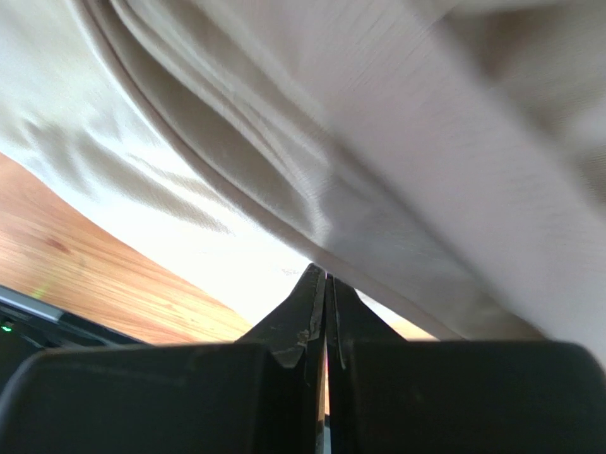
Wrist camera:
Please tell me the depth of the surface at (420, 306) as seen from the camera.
15.0 centimetres
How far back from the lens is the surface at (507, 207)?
11.6 centimetres
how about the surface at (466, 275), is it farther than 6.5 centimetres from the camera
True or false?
True
